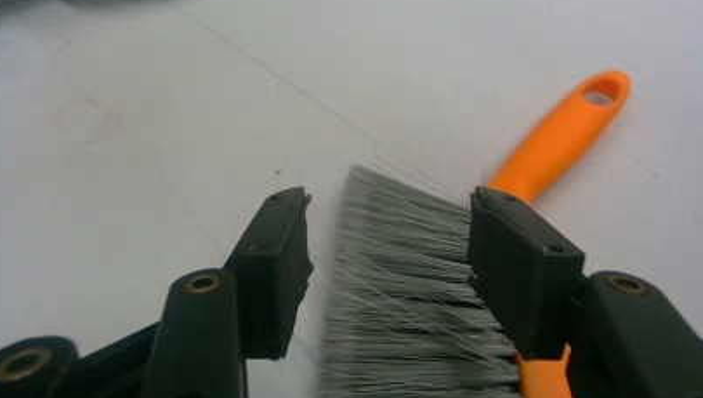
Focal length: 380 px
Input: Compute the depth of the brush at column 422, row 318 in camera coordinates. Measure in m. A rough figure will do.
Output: ~0.15 meters.
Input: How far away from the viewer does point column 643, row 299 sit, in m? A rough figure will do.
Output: ~0.06 meters.
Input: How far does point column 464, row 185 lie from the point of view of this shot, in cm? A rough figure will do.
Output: ~18 centimeters.
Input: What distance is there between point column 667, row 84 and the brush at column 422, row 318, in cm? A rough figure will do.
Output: ~19 centimeters.
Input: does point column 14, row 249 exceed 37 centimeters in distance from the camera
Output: No.
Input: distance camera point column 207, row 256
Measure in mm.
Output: ~168 millimeters.
